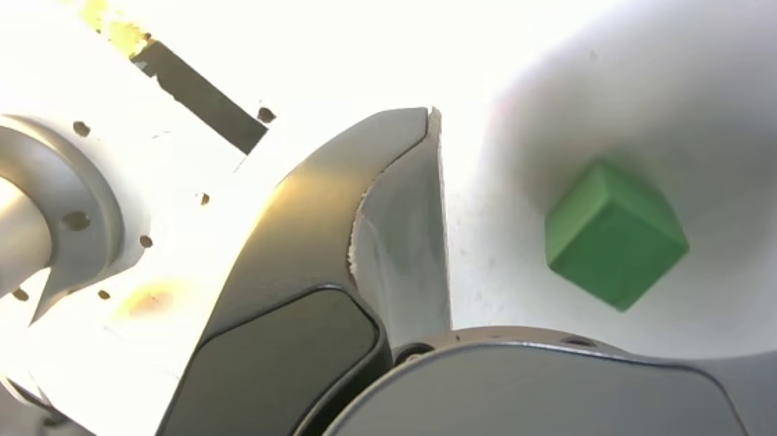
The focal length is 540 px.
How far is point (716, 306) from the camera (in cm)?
26.2
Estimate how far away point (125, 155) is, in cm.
27.8
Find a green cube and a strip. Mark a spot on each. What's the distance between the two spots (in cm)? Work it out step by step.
Green cube: at (615, 234), depth ~ 20.7 cm
Strip: at (202, 97), depth ~ 25.6 cm
Gap in the image plane ~ 18.9 cm
Depth gap = 25.6 - 20.7 = 4.9 cm
Total distance = sqrt(gap in the image plane**2 + depth gap**2) = sqrt(18.9**2 + 4.9**2) = 19.5 cm
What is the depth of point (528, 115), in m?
0.23
